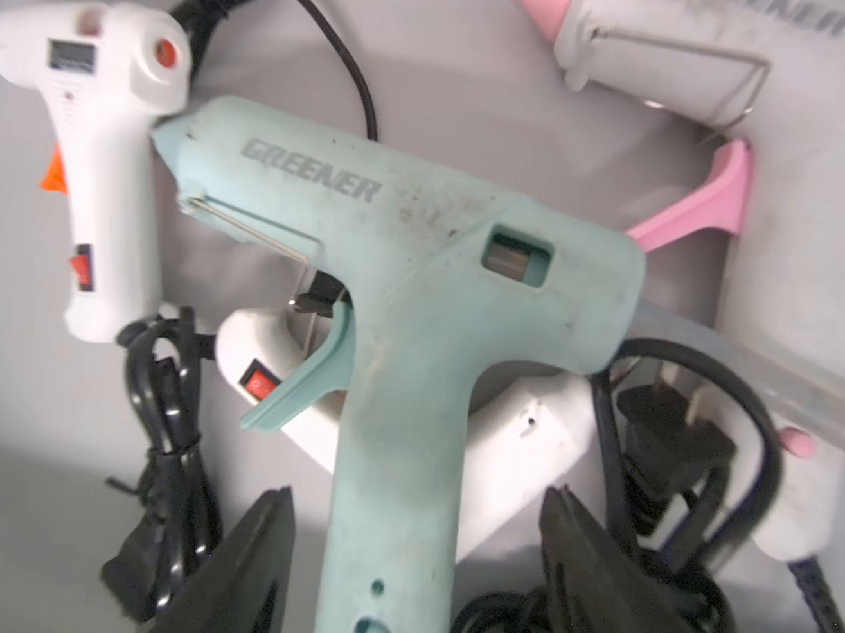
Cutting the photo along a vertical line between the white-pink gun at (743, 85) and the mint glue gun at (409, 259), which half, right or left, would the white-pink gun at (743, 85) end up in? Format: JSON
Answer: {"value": "right"}
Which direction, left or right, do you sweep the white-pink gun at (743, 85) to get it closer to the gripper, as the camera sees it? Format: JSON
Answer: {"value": "left"}
